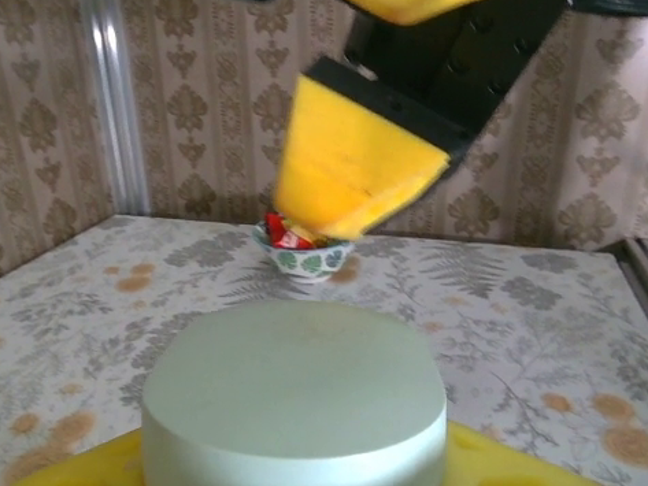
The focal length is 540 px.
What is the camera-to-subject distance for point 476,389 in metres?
0.423

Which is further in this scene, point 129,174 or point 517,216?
point 129,174

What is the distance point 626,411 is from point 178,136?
67.9 cm

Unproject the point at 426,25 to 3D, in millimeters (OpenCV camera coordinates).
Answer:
(33, -71, 178)

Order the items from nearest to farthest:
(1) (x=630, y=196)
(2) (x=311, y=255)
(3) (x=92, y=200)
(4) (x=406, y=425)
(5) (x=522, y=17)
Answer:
(4) (x=406, y=425) → (5) (x=522, y=17) → (2) (x=311, y=255) → (1) (x=630, y=196) → (3) (x=92, y=200)

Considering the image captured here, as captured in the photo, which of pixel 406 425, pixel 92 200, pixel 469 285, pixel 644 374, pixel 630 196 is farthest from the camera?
pixel 92 200

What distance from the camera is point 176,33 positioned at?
761 mm

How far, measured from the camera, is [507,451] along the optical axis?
75mm

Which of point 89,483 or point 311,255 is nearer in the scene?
point 89,483

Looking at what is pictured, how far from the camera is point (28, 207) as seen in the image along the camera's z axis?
26.73 inches

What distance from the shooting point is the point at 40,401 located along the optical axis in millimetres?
407

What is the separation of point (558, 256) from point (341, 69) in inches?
21.73

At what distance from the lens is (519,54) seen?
0.167 metres

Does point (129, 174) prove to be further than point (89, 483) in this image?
Yes

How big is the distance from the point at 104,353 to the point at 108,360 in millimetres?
15

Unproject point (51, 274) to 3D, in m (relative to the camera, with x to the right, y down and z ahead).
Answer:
(-0.333, 0.038, 0.627)

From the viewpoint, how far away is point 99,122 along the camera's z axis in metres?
0.806

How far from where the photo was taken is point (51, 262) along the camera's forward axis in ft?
2.176

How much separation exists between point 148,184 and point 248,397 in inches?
34.02

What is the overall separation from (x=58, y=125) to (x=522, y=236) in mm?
658

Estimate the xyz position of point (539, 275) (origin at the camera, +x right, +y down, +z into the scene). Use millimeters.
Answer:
(240, 37, 612)

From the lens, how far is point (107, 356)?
46.7 cm

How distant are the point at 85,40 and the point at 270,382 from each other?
33.06 inches
